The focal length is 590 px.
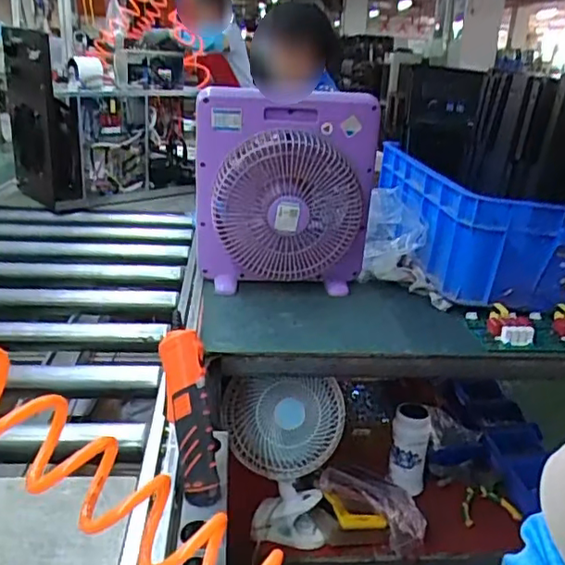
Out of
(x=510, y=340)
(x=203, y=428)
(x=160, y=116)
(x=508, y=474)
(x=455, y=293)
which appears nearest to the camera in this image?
(x=203, y=428)

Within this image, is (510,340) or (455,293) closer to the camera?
(510,340)

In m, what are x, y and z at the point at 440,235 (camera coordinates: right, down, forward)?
(0.296, -0.088, 1.110)

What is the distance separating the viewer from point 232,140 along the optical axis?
1002 mm

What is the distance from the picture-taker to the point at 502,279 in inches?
39.60

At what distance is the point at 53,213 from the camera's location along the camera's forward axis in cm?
157.1

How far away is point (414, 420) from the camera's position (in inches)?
45.35

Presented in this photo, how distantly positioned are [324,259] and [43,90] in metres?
0.852

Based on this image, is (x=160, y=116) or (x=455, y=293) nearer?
(x=455, y=293)

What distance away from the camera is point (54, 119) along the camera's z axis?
149.8 cm

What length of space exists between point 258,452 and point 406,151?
0.793 meters

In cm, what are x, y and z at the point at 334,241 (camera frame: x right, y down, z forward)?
(9.3, -7.3, 105.5)

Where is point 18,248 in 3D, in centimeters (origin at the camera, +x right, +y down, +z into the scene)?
(-60.6, -7.8, 136.4)

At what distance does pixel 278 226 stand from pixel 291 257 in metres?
0.061

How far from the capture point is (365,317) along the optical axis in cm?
101.1

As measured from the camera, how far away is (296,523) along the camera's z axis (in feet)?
3.483

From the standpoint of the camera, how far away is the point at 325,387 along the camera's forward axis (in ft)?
3.385

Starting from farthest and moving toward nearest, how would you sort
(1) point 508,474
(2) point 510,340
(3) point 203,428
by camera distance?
(1) point 508,474
(2) point 510,340
(3) point 203,428

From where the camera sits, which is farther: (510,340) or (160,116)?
(160,116)

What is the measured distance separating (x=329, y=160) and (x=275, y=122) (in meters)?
0.110

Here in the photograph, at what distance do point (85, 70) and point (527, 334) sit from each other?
4.164 feet

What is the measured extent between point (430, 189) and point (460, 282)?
225 millimetres

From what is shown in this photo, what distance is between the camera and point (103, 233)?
4.851 feet
